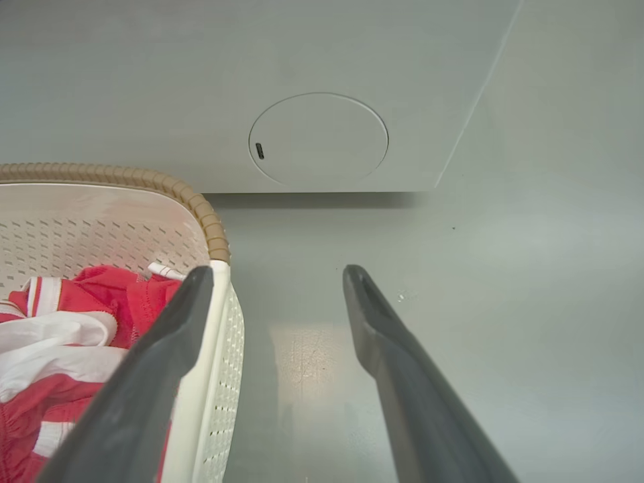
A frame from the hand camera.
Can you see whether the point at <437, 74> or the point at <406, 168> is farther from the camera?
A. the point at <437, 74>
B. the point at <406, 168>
B.
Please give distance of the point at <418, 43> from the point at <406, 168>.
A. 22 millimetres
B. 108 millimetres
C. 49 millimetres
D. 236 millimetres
B.
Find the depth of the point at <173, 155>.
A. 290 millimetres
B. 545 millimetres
A.
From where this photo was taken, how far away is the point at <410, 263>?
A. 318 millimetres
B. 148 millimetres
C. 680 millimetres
A.
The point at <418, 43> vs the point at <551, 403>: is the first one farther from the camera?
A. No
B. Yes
A.
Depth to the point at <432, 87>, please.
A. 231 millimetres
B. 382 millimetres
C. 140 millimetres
A.
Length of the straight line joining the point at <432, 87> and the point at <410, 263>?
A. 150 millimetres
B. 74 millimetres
A.
